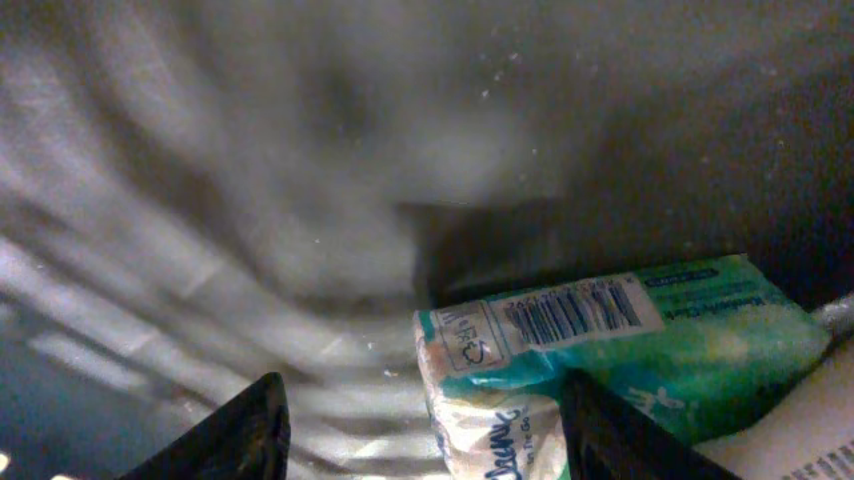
I can touch the packet located at <689, 335> with my fingertips by moving 0.05 meters to the right, 0.02 meters up and 0.01 meters back.
